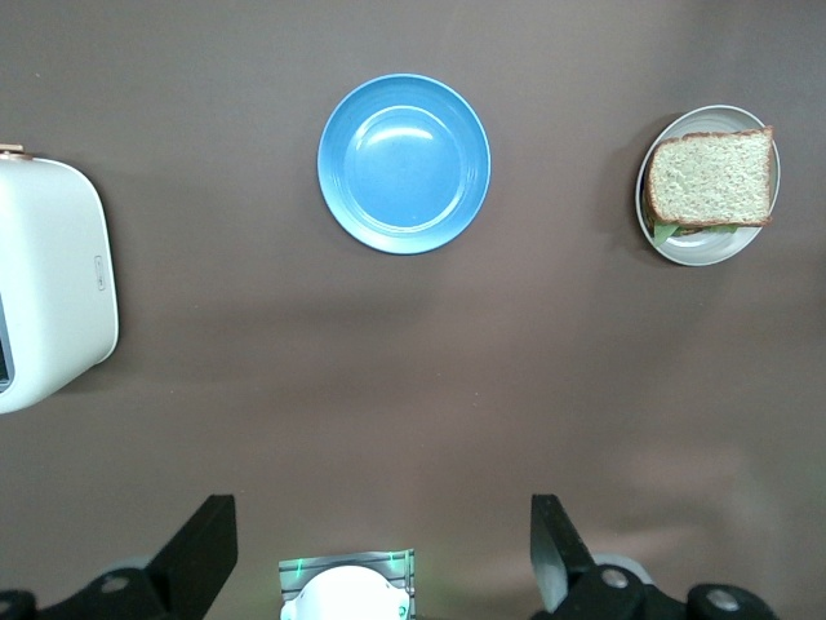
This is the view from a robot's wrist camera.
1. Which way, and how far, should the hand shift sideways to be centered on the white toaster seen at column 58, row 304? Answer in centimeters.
32.6 to the left
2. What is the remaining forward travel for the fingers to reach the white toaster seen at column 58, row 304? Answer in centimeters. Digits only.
30.4
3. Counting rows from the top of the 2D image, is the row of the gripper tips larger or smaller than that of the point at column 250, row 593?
smaller
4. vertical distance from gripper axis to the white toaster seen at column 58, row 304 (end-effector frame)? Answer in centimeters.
4.6 up
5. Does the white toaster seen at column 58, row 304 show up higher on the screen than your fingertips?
yes
